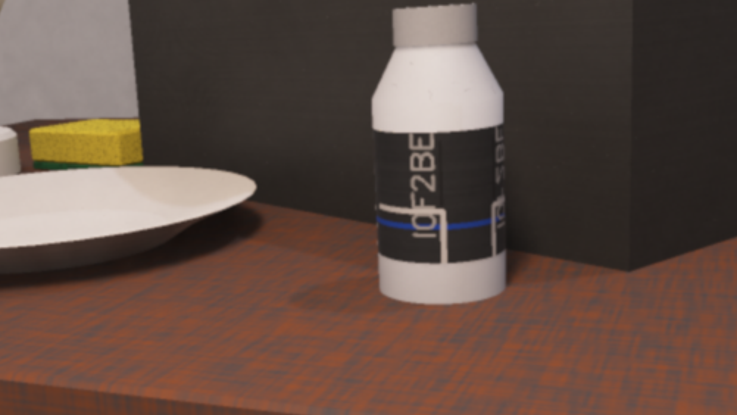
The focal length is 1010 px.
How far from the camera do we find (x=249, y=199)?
1.936ft

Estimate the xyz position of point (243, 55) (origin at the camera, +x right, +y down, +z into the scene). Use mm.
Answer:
(-71, -86, 571)

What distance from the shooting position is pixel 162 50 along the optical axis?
63.7 centimetres

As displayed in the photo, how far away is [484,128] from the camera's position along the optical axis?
1.189ft

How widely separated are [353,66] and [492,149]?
6.04 inches

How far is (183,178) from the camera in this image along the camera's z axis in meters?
0.574

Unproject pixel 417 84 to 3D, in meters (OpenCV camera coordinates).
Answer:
(0.017, -0.043, 0.359)

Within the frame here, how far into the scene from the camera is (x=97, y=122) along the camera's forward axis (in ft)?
2.577

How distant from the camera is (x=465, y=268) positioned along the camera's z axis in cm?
36.8

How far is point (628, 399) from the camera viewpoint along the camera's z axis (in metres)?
0.276

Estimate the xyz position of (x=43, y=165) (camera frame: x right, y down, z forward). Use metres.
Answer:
(-0.251, -0.033, 0.763)

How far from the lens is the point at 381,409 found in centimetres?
27.3

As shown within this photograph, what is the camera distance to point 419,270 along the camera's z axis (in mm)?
368
